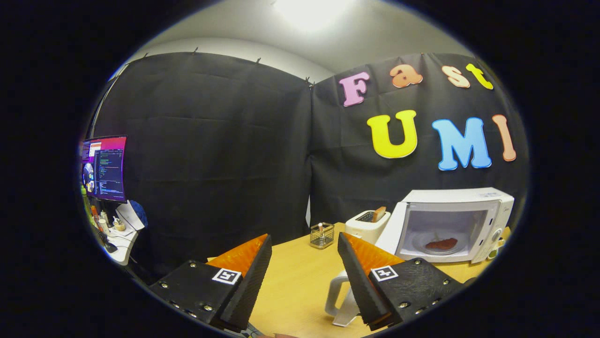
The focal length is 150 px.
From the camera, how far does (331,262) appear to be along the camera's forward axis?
40.0 cm

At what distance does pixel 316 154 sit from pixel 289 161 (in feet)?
0.716

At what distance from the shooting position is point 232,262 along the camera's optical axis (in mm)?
84

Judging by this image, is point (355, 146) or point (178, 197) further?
point (355, 146)

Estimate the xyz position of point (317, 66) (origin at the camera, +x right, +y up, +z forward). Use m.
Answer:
(0.203, 1.944, 1.827)

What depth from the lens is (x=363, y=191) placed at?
31.58 inches

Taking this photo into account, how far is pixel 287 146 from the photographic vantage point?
95.5cm

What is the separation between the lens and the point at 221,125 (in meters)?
0.718

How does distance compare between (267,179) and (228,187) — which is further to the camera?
(267,179)

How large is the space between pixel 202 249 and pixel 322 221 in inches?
30.90

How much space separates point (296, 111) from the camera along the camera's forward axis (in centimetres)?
102.3

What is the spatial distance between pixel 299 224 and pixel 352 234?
60.8cm

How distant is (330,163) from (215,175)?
691mm

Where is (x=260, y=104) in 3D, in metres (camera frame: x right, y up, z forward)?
(-0.281, 0.517, 0.865)

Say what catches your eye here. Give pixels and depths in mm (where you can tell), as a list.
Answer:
- white toaster (365, 224): 391 mm
- wooden table (300, 286): 285 mm
- food (441, 243)
- microwave (452, 225)

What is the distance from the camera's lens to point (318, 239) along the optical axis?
1.676 ft

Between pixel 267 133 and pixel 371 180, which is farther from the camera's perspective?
pixel 267 133

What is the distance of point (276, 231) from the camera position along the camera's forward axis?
0.866 meters
